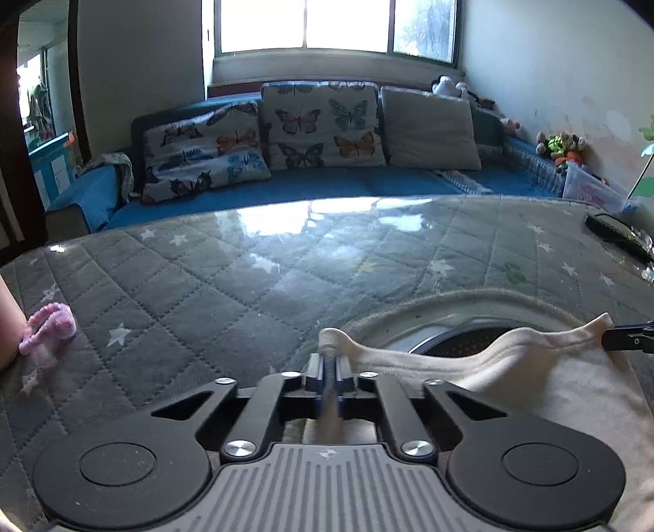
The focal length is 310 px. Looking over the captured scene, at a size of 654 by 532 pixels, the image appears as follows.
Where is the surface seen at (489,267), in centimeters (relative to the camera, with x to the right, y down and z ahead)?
(15.8, -2.0, 27.2)

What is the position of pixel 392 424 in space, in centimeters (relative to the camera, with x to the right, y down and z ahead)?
(1.6, 3.5, 7.2)

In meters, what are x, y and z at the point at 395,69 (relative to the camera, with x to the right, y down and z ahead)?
(0.524, -1.752, 1.936)

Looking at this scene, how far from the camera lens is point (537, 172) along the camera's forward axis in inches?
55.89

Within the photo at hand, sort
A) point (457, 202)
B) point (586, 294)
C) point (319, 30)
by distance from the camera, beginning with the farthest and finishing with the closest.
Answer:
1. point (319, 30)
2. point (457, 202)
3. point (586, 294)

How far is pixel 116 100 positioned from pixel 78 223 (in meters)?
0.926

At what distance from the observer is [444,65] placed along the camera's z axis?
2013mm

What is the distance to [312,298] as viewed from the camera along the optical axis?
0.233m

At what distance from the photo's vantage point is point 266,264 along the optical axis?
26.4 cm

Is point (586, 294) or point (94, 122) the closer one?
point (586, 294)

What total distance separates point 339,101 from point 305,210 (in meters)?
1.298

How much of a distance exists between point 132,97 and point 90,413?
1799 mm

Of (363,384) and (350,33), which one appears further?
(350,33)

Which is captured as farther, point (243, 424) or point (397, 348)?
point (397, 348)

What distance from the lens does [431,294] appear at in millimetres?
240

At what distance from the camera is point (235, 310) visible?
22.0 cm

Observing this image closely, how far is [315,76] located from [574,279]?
2229 mm

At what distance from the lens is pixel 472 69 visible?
1.900m

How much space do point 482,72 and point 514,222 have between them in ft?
8.036

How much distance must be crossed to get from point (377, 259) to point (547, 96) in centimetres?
213.6

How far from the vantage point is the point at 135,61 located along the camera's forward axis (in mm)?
1047

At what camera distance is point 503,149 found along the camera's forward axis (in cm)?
165.1

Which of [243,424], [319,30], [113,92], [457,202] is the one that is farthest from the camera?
[319,30]
